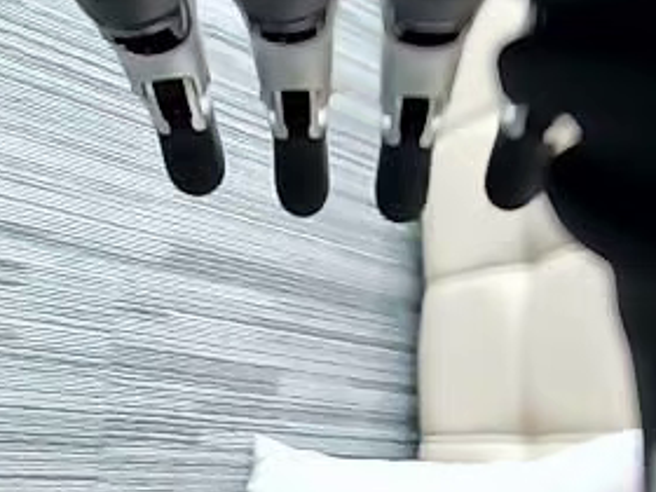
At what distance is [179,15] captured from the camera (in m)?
0.116

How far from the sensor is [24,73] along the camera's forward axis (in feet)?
2.269

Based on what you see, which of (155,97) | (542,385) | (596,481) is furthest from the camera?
(542,385)

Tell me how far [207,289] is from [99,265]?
10.6 centimetres

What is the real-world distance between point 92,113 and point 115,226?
10.4cm

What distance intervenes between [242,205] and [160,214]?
0.297ft

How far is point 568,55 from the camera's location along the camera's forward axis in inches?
2.37

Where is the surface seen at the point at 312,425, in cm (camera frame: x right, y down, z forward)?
(-1.8, 19.8, 79.3)

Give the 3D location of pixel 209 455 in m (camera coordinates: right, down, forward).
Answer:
(-0.117, 0.208, 0.720)

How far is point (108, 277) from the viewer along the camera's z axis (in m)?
0.699

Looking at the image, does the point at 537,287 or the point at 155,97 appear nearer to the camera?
the point at 155,97

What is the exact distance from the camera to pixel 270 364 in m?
0.779

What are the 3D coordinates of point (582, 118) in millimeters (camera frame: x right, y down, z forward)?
(22, -11, 62)

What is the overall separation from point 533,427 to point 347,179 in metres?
0.360

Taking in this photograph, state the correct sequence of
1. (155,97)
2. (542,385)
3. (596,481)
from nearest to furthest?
(155,97), (596,481), (542,385)

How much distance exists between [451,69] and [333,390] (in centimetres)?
70.1

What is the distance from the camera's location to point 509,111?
0.356 feet

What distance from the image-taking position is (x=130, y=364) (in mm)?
694

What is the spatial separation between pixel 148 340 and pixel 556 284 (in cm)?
41.7

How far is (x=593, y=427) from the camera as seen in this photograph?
667mm

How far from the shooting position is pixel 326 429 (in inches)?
31.55
